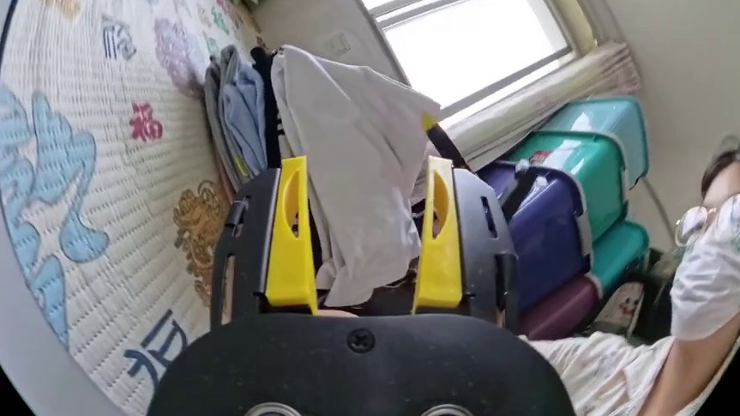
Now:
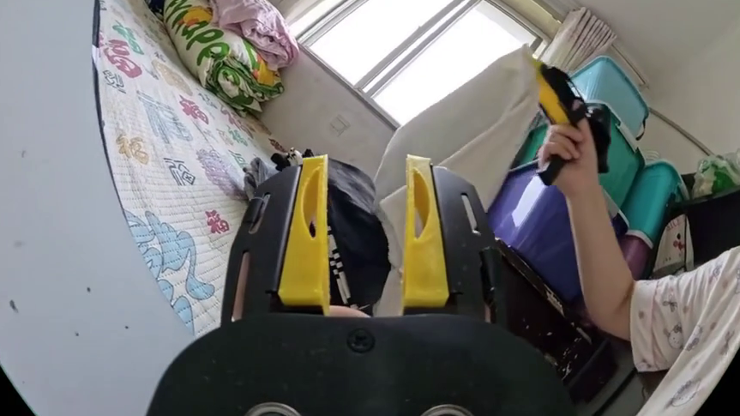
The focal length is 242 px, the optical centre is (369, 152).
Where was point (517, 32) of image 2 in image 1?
[551, 30]
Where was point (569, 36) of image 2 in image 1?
[601, 62]
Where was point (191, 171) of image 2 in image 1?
[135, 41]
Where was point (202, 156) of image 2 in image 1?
[162, 27]
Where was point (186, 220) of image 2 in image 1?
[96, 113]
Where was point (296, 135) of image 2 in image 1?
[287, 40]
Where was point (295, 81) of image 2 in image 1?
out of view
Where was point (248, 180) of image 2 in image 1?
[211, 72]
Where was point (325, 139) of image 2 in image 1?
[318, 53]
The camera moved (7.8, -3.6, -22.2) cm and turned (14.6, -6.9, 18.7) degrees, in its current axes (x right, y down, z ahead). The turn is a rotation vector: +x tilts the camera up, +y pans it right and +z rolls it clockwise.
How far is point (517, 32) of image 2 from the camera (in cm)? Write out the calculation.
In image 1: (551, 30)
Lens distortion: too large to triangulate
Estimated depth ≈ 274.5 cm
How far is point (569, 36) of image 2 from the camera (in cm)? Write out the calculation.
In image 1: (601, 62)
Lens distortion: too large to triangulate
Estimated depth ≈ 197.2 cm
